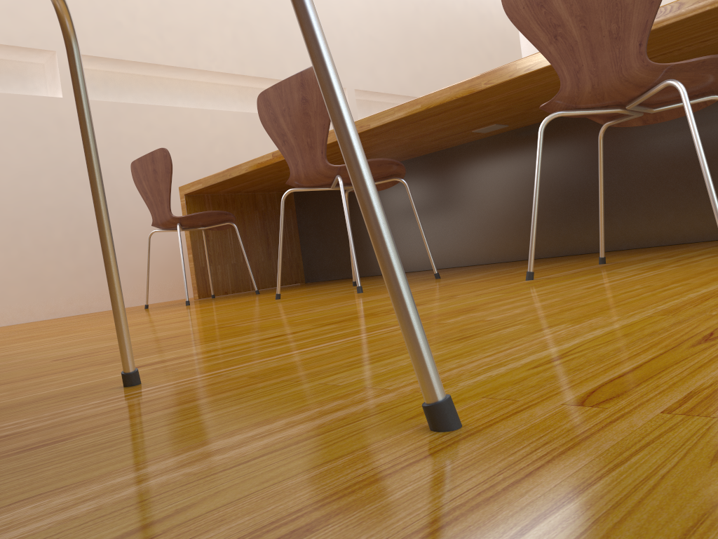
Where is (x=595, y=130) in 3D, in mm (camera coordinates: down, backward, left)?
(-532, -2389, -909)

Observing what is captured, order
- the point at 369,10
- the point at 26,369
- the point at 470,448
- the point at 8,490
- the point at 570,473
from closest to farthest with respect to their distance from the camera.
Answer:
the point at 570,473
the point at 470,448
the point at 8,490
the point at 26,369
the point at 369,10

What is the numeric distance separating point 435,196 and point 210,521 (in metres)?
2.81

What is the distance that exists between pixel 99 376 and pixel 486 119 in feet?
6.33

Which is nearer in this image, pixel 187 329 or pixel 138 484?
pixel 138 484

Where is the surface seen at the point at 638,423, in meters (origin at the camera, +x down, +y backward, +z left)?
(0.07, -0.30, -0.13)

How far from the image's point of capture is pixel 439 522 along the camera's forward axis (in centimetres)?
22

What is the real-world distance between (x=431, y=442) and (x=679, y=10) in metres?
1.54

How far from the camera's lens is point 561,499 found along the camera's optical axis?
0.23m

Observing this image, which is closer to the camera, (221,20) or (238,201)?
(238,201)

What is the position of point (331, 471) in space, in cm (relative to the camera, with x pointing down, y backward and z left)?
(9, -29, 1)

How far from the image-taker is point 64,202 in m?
3.42

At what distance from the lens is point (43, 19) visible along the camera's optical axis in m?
3.42

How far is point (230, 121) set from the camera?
165 inches

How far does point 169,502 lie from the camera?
0.91 feet

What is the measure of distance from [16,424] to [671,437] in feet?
1.58

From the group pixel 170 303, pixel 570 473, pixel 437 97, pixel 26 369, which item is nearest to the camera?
pixel 570 473

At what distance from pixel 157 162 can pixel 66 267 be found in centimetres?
109

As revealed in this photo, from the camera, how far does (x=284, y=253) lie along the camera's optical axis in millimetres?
3693

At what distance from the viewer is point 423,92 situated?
5611mm

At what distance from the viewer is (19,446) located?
426mm

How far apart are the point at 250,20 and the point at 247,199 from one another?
5.22ft

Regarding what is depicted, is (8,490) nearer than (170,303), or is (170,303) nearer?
(8,490)
